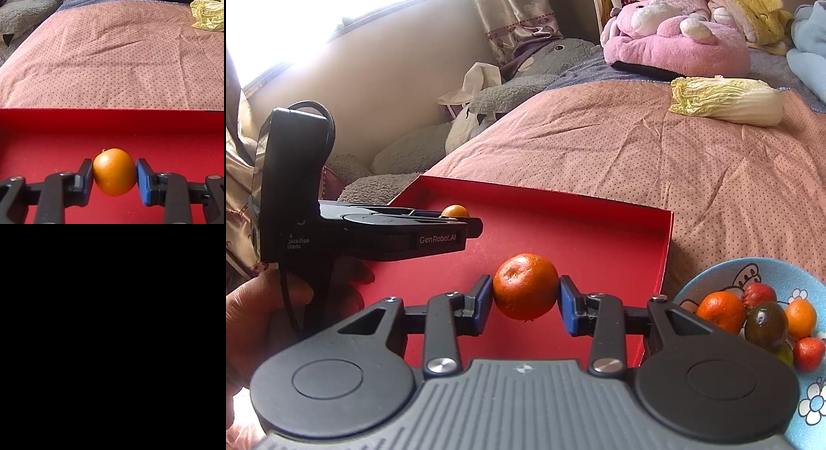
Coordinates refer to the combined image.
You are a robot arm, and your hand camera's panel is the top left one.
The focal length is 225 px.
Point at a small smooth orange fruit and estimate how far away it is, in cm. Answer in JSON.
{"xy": [114, 172], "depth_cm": 13.7}
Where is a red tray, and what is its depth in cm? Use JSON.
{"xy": [170, 117], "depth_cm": 22.8}
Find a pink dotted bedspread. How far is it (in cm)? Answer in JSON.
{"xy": [140, 68], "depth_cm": 33.7}
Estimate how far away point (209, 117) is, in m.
0.229
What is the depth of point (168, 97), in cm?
29.1
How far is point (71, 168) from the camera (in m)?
0.209
